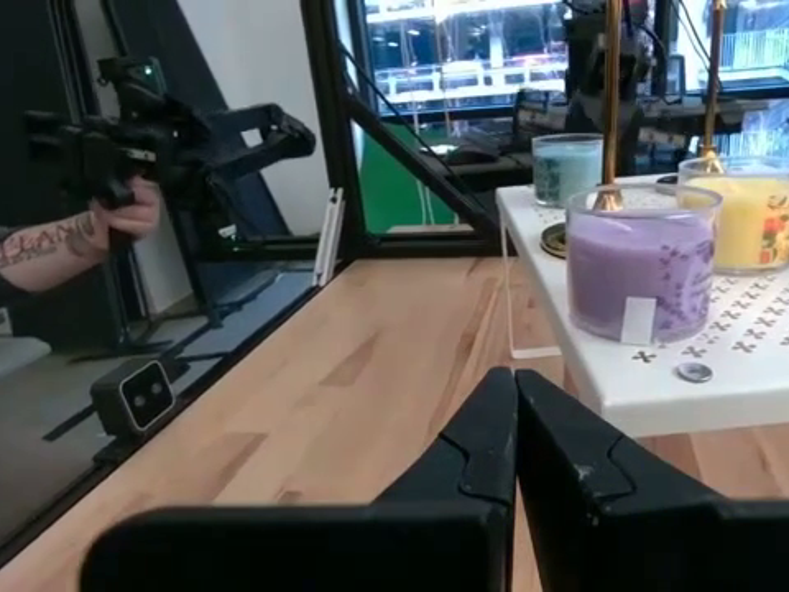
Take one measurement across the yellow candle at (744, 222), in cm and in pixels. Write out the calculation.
Real size ≈ 3.8 cm
Edge pixels: (744, 178), (744, 270)
Apparent size = 270 - 178 = 92 px
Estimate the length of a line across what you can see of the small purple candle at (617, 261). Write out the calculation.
Real size ≈ 4.6 cm
Edge pixels: (568, 257), (710, 270)
Apparent size = √((710 - 568)² + (270 - 257)²) = 143 px
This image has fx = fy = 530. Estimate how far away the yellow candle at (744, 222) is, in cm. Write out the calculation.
Depth = focal length · real size / apparent size = 530 · 3.8 / 92 = 21.9 cm
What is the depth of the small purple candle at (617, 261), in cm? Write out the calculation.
Depth = focal length · real size / apparent size = 530 · 4.6 / 143 = 17.0 cm
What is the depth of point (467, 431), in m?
0.075
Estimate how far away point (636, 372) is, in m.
0.161
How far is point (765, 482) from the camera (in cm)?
32.5
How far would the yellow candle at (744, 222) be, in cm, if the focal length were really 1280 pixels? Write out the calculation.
Depth = focal length · real size / apparent size = 1280 · 3.8 / 92 = 52.9 cm
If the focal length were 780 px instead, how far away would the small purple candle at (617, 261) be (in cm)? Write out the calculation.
Depth = focal length · real size / apparent size = 780 · 4.6 / 143 = 25.1 cm
